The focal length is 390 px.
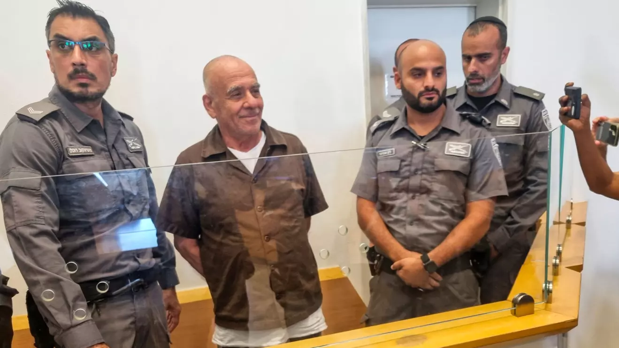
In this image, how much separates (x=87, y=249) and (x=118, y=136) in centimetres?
45

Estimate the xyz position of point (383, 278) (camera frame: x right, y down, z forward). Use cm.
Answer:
(20, 28, 106)

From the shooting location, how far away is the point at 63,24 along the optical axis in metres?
1.24

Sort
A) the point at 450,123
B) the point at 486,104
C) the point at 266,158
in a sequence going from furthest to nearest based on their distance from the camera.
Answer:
1. the point at 486,104
2. the point at 450,123
3. the point at 266,158

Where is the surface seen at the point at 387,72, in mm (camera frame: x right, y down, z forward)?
(439, -573, 2195)

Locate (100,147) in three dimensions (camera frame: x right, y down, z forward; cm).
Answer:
(-62, -8, 116)

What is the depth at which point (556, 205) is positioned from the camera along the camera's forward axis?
111 centimetres

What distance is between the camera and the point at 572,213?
5.63 ft

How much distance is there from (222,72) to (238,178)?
1.74 ft

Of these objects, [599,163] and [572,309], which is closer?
[572,309]

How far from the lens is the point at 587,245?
1.87 metres

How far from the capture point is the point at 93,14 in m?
1.27

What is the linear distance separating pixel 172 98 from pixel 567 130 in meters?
1.77

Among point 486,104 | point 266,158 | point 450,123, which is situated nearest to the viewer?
point 266,158

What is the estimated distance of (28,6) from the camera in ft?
5.24

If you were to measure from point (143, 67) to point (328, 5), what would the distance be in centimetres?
91

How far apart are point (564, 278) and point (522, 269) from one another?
0.41 feet

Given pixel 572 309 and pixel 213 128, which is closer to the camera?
pixel 572 309

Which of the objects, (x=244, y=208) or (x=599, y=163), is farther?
(x=599, y=163)

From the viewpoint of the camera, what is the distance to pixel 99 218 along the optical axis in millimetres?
894

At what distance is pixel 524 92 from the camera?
1526 mm

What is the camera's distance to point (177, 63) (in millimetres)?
1752

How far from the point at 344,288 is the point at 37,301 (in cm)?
72
